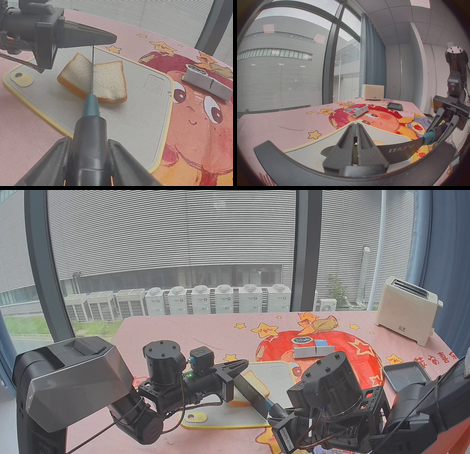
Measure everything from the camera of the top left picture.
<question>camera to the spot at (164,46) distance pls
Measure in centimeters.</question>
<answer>Somewhere near 38.4 centimeters.</answer>
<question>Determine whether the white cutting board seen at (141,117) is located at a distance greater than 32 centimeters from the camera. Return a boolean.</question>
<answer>false</answer>
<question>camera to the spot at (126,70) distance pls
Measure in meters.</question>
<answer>0.247 meters or so.</answer>
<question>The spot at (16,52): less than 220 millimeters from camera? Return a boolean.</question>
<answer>true</answer>
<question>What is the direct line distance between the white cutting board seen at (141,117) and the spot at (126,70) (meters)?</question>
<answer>Straight line: 0.102 meters.</answer>
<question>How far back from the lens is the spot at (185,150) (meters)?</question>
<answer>The spot at (185,150) sits about 0.162 meters away.</answer>
